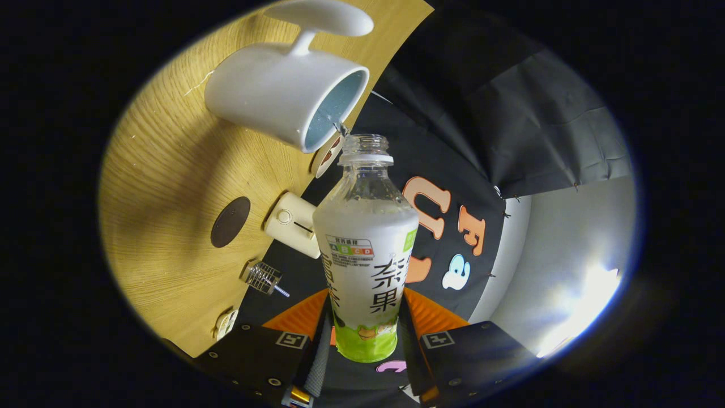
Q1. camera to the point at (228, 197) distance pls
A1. 19.7 centimetres

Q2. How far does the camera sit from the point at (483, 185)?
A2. 120.9 centimetres

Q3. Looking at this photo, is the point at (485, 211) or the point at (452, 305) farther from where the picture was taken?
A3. the point at (485, 211)

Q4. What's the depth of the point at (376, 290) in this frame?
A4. 9.1 centimetres

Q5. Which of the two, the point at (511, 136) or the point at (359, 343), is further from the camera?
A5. the point at (511, 136)

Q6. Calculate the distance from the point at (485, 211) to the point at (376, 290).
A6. 136.7 centimetres

